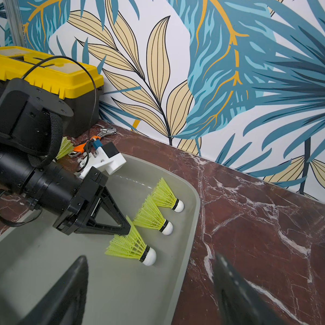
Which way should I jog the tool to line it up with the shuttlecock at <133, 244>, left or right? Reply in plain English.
Going by the photo, left.
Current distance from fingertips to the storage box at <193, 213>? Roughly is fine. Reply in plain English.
279 millimeters.
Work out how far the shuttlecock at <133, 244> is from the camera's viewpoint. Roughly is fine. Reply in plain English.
Its depth is about 302 millimeters.
